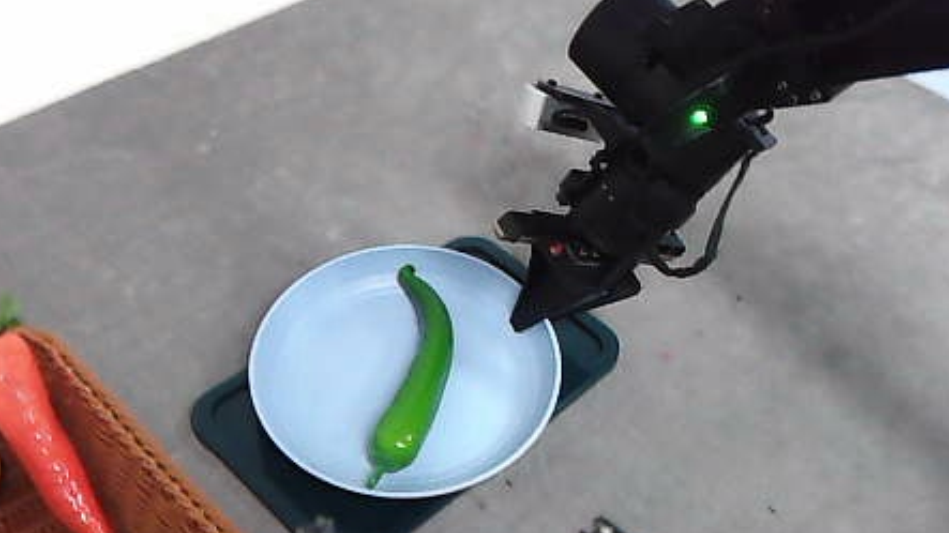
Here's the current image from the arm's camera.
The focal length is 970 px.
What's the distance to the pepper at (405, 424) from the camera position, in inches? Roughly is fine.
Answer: I'd estimate 24 inches.
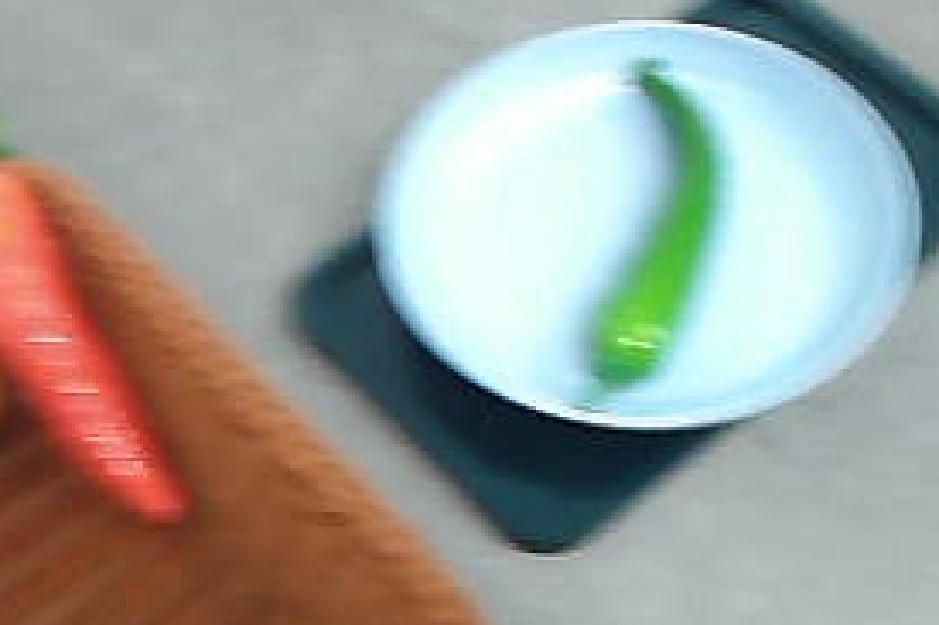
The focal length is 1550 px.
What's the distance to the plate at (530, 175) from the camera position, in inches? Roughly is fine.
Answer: I'd estimate 25 inches.
